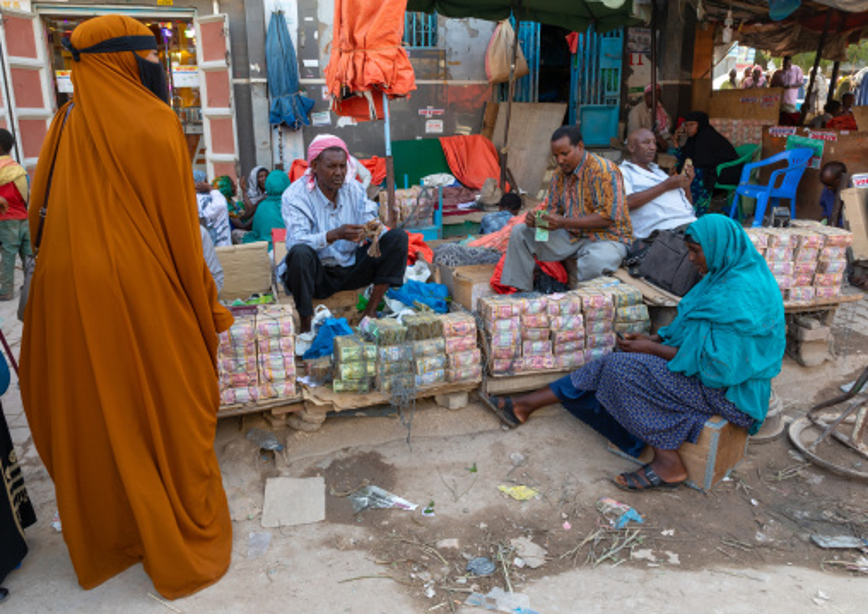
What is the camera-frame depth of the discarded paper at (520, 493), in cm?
345.9
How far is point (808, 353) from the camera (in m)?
4.92
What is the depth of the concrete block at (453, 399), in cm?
416.8
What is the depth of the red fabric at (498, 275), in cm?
502.0
